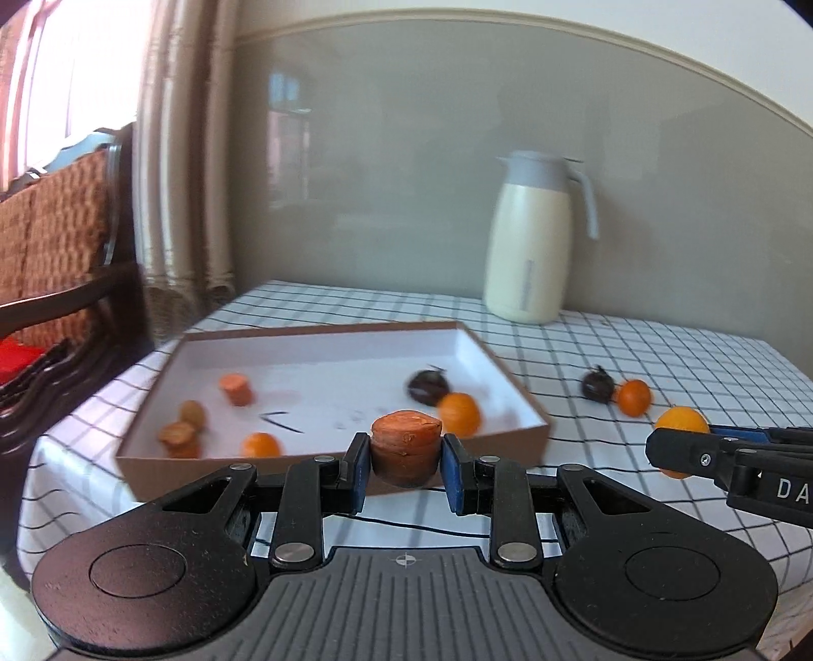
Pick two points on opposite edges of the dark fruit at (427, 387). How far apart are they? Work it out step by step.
Physical size: about 3.9 cm
Opposite edges: (415, 401), (443, 370)
Apparent size = sqrt((443 - 415)^2 + (401 - 370)^2) = 42 px
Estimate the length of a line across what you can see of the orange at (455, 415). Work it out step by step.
Physical size: about 3.4 cm
Opposite edges: (438, 415), (480, 415)
Apparent size = 480 - 438 = 42 px
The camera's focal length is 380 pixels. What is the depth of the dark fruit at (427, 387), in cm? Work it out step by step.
Distance = focal length * physical size / apparent size = 380 * 3.9 / 42 = 35.3 cm
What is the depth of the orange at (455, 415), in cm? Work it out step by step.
Distance = focal length * physical size / apparent size = 380 * 3.4 / 42 = 30.8 cm
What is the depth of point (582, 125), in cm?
54.1
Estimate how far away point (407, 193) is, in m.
0.65
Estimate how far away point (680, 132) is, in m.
0.49
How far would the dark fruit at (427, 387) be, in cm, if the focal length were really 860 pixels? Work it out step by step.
Distance = focal length * physical size / apparent size = 860 * 3.9 / 42 = 79.9 cm
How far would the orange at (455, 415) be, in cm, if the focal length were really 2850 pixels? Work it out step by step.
Distance = focal length * physical size / apparent size = 2850 * 3.4 / 42 = 230.7 cm
